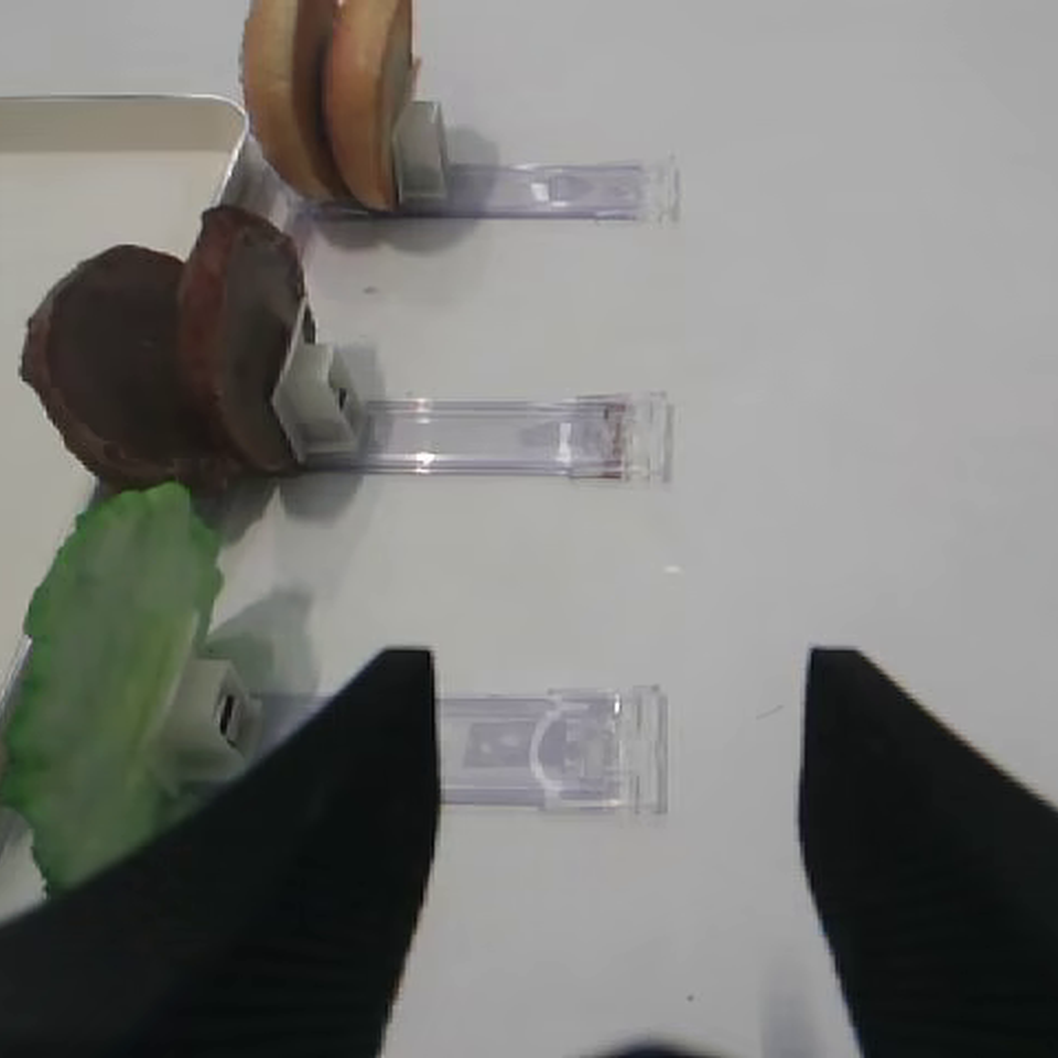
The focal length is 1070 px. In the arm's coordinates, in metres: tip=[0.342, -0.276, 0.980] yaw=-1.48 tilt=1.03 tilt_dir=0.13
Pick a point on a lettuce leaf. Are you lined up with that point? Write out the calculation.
Lettuce leaf: at (120, 664)
Going straight down, the gripper lands: below the image
Error right in the image ≈ -0.135 m
Error up in the image ≈ 0.080 m
Image right, in the arm's axes = (cos(yaw), sin(yaw)) = (cos(-1.48), sin(-1.48)) = (0.091, -0.996)
Image up, in the arm's axes = (-sin(yaw), cos(yaw)) = (0.996, 0.091)
Move = error right × image right + error up × image up = -0.135 × (0.091, -0.996) + 0.080 × (0.996, 0.091) = (0.067, 0.142) m
New position = tip + move = (0.342, -0.276) + (0.067, 0.142) = (0.409, -0.134) m
Length of the move = √(0.067² + 0.142²) = 0.157 m
Lined up (within 0.02 m)? 0.157 ≥ 0.02, so no
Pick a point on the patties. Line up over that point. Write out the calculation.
Patties: at (155, 366)
Going straight down, the gripper lands: below the image
Error right in the image ≈ -0.167 m
Error up in the image ≈ 0.206 m
Image right, in the arm's axes = (cos(yaw), sin(yaw)) = (cos(-1.48), sin(-1.48)) = (0.091, -0.996)
Image up, in the arm's axes = (-sin(yaw), cos(yaw)) = (0.996, 0.091)
Move = error right × image right + error up × image up = -0.167 × (0.091, -0.996) + 0.206 × (0.996, 0.091) = (0.190, 0.185) m
New position = tip + move = (0.342, -0.276) + (0.190, 0.185) = (0.532, -0.091) m
Length of the move = √(0.190² + 0.185²) = 0.265 m
Lined up already (within 0.02 m)? 0.265 ≥ 0.02, so no
